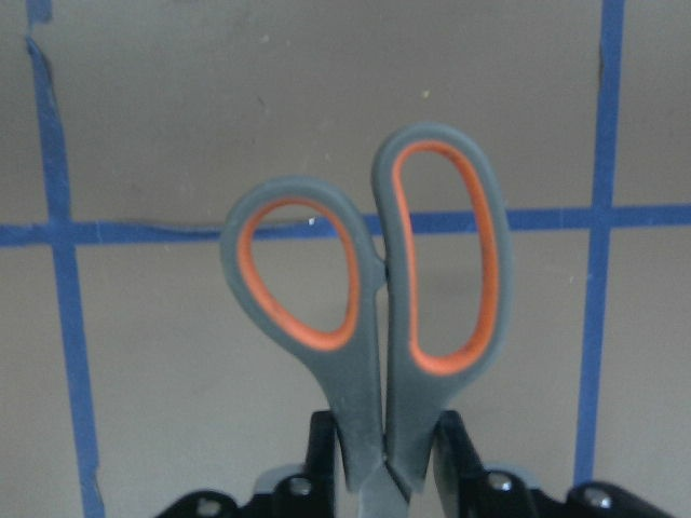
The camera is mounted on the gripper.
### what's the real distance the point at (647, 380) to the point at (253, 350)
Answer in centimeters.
19.1cm

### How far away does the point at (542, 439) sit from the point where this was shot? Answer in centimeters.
24.6cm

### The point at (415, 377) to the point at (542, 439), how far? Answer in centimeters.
14.2cm

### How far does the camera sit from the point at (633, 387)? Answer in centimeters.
24.5cm

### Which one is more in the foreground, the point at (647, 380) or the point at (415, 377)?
the point at (415, 377)

